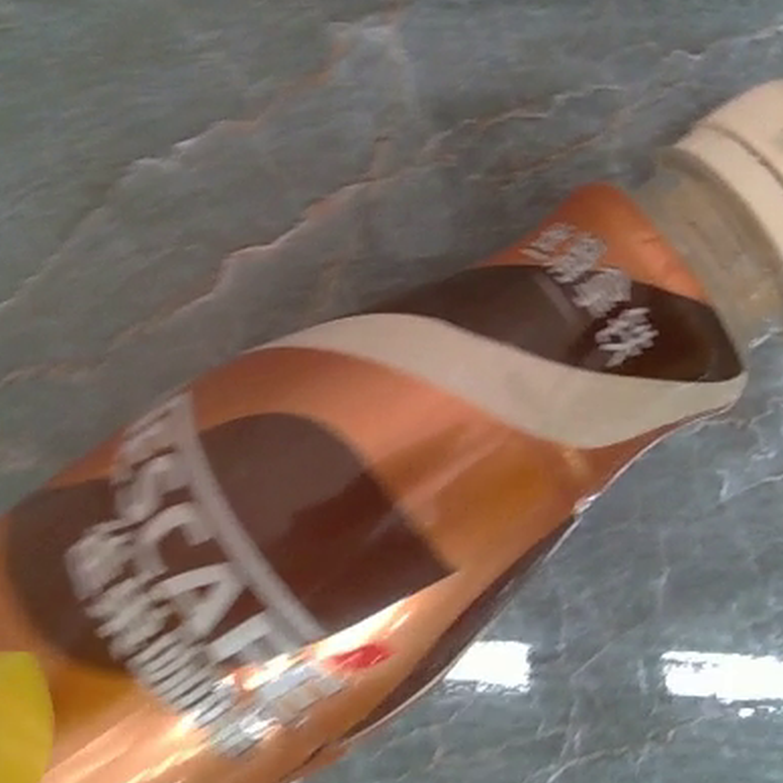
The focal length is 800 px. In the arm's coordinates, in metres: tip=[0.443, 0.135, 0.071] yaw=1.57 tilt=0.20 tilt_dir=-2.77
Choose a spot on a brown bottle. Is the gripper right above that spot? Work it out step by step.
Brown bottle: at (361, 514)
Spot straight below the gripper: (445, 660)
Offset right in the image ≈ -0.009 m
Offset up in the image ≈ 0.021 m
Image right, in the arm's axes = (cos(yaw), sin(yaw)) = (cos(1.57), sin(1.57)) = (0.001, 1.000)
Image up, in the arm's axes = (-sin(yaw), cos(yaw)) = (-1.000, 0.001)
Move = offset right × image right + offset up × image up = -0.009 × (0.001, 1.000) + 0.021 × (-1.000, 0.001) = (-0.021, -0.009) m
Goal = tip + move = (0.443, 0.135) + (-0.021, -0.009) = (0.422, 0.126) m
Distance to move = √((-0.021)² + (-0.009)²) = 0.023 m
Lined up (within 0.02 m)? 0.023 ≥ 0.02, so no
